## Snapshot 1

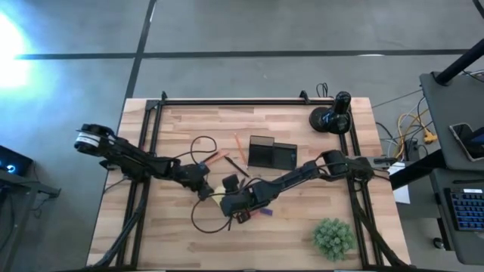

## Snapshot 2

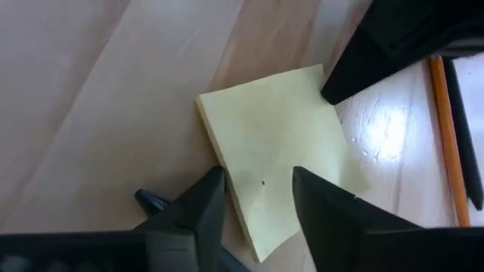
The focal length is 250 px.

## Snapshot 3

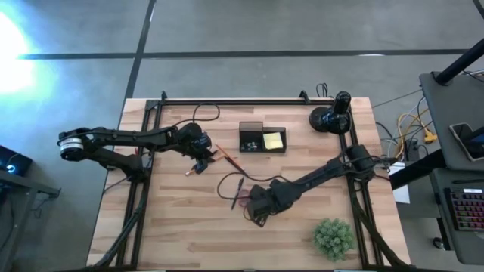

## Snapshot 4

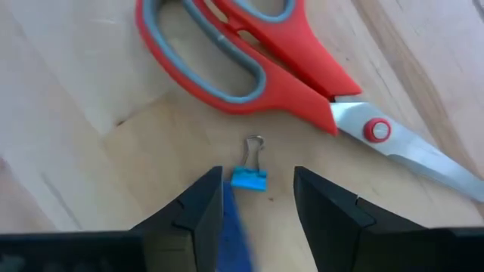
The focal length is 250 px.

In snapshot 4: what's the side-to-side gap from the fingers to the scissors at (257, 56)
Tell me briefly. Around 0.4 cm left.
